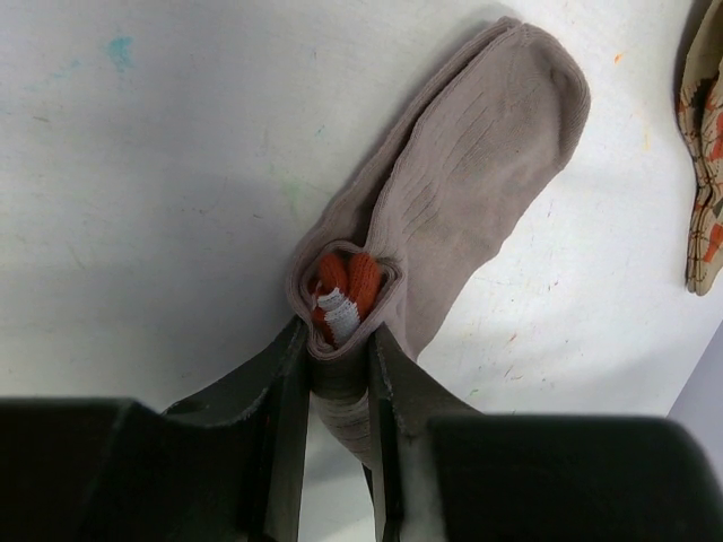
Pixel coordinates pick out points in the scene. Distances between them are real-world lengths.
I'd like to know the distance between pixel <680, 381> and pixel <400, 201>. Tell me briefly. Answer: My estimate is 62.0 centimeters.
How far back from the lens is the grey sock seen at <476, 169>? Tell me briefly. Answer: Roughly 16.6 centimeters from the viewpoint.
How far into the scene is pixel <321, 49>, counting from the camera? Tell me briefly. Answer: Roughly 12.2 centimeters.
